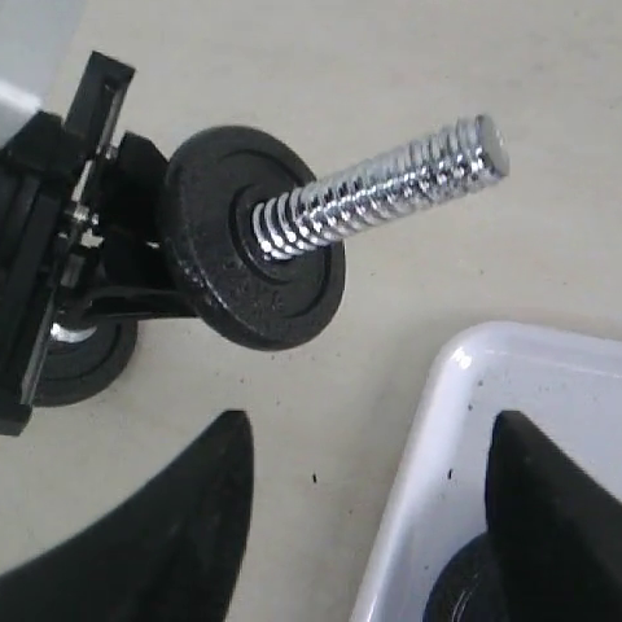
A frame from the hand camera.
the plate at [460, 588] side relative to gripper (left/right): right
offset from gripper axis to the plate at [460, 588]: 3.3 cm to the right and 11.7 cm down
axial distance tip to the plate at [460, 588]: 8.2 cm
